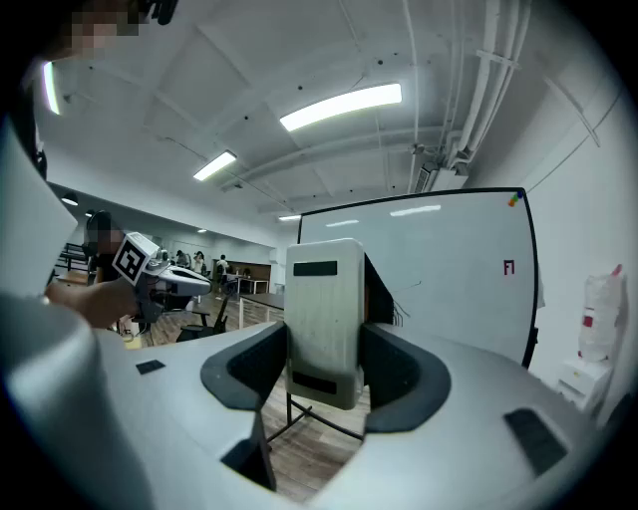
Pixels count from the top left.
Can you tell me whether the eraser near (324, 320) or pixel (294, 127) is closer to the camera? eraser near (324, 320)
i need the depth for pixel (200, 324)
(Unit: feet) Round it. 8
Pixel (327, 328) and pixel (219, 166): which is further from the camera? pixel (219, 166)
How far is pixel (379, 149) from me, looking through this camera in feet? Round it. 7
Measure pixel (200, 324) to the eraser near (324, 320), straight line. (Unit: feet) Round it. 12
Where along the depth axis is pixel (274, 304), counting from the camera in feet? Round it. 7
